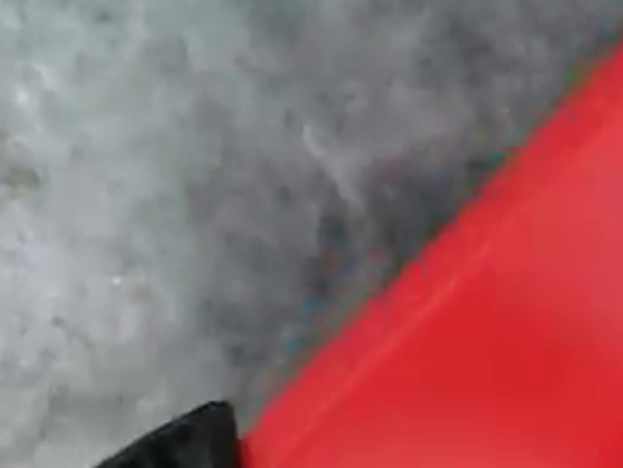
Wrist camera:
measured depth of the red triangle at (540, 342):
0.106 m
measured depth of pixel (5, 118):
0.111 m
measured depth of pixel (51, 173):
0.113 m
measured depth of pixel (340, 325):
0.118 m
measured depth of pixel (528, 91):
0.108 m
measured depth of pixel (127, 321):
0.119 m
